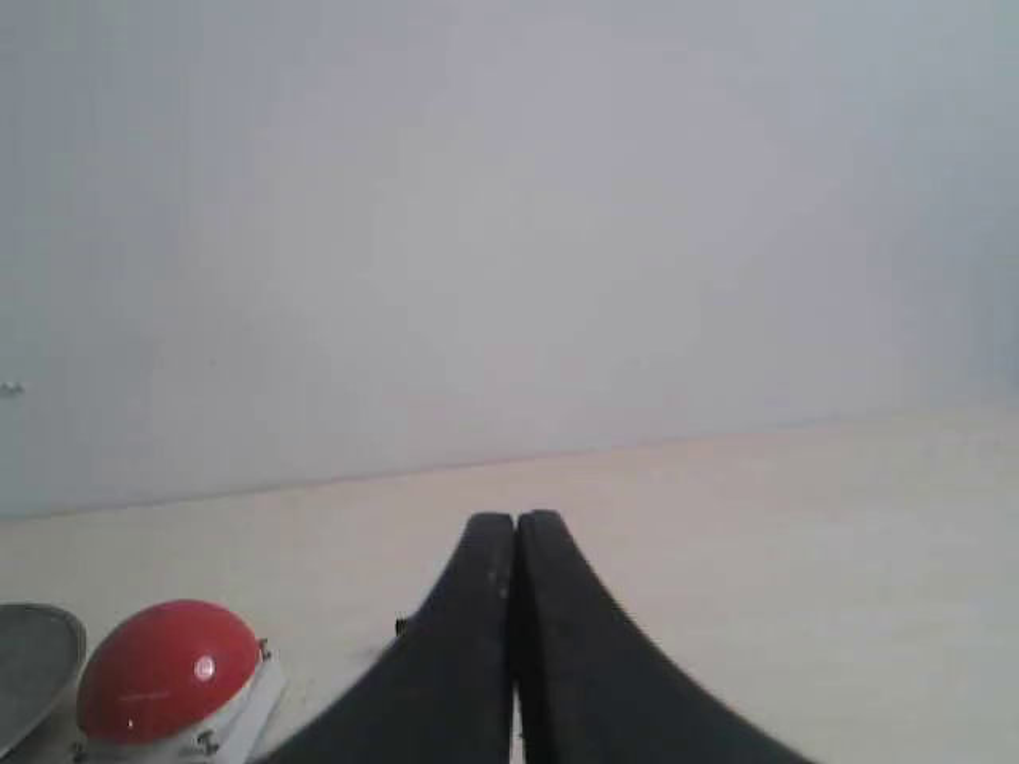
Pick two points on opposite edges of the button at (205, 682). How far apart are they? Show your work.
Physical span ≈ 10.4 cm
Edges: (80, 682), (284, 682)
Span in the image = 284 - 80 = 204 px
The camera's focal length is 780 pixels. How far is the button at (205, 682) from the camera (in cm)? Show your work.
Distance from the camera = focal length × physical span / span in the image = 780 × 10.4 / 204 = 39.8 cm
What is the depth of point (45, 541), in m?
0.68
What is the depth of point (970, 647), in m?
0.43
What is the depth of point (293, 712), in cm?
44.2
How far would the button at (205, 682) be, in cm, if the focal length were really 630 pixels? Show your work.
Distance from the camera = focal length × physical span / span in the image = 630 × 10.4 / 204 = 32.1 cm
